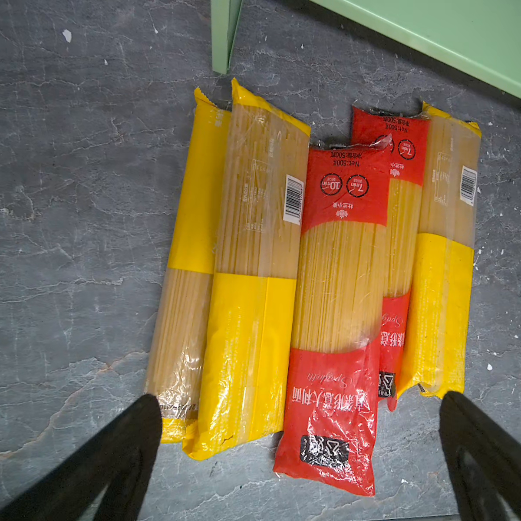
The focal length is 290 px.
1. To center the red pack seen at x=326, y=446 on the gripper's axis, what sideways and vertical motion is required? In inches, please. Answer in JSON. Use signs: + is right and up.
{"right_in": 0.8, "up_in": -6.2}
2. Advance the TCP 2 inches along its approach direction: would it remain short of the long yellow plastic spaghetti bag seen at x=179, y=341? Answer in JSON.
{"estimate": true}
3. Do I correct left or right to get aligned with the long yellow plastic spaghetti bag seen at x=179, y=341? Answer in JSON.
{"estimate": "left"}
